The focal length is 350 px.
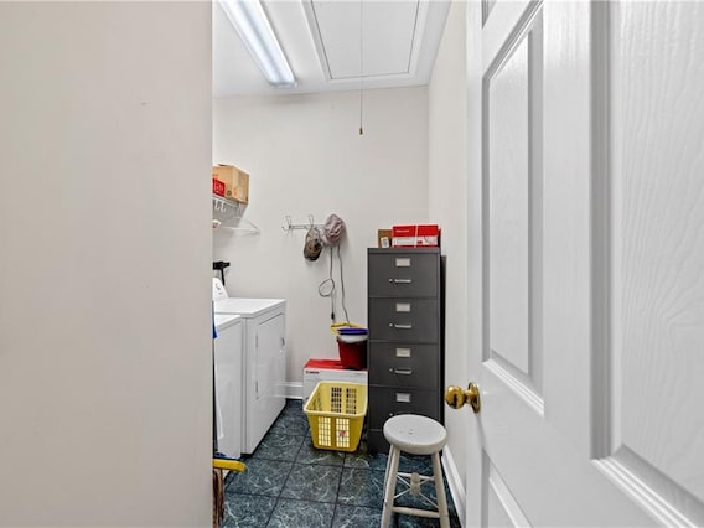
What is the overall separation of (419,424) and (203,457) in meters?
1.05

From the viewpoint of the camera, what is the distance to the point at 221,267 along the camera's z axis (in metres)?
2.97

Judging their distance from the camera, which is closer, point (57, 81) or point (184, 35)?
point (57, 81)

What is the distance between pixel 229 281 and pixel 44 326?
2.82 meters

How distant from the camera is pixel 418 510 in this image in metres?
1.62

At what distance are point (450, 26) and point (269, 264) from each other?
2270 millimetres

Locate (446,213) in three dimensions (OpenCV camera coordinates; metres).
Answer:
(0.60, -0.32, 2.24)

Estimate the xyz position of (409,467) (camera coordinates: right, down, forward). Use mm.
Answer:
(345, 1236, 2118)

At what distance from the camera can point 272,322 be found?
262 cm

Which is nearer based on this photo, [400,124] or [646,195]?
[646,195]

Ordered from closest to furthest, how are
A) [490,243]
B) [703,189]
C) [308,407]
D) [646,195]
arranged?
[703,189], [646,195], [490,243], [308,407]

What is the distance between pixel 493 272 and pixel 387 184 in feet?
8.24

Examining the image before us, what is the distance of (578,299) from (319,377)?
2.51 m

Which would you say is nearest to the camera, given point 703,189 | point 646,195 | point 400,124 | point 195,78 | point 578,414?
point 703,189

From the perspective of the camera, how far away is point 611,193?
0.41 m

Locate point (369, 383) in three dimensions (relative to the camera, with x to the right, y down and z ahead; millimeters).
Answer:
(112, 774, 2252)

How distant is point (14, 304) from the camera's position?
0.47 metres

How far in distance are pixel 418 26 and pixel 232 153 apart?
1.92 meters

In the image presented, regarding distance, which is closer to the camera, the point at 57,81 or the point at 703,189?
the point at 703,189

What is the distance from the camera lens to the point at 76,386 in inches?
22.6

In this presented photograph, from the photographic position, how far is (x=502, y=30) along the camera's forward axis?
69cm

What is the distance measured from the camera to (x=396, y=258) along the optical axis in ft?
7.47

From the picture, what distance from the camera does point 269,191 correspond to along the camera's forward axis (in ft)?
10.6
